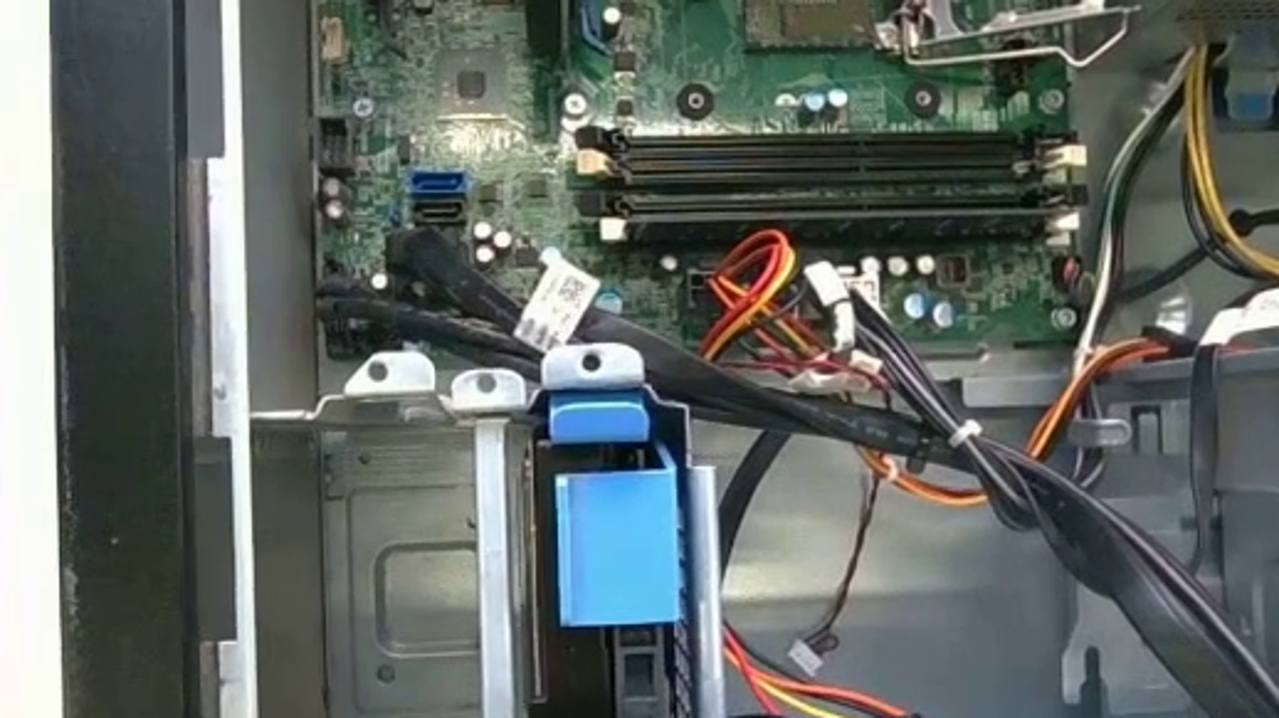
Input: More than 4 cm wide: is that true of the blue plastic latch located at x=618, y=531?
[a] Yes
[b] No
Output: b
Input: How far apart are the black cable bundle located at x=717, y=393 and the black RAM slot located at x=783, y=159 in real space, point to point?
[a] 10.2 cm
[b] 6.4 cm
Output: a
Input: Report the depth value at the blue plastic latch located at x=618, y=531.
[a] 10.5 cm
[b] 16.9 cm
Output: b
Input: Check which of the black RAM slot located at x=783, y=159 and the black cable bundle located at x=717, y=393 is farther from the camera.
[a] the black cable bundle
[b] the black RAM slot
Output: b
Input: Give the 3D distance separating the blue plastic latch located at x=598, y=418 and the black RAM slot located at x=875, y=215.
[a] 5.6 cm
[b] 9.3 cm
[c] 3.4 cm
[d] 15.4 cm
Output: d
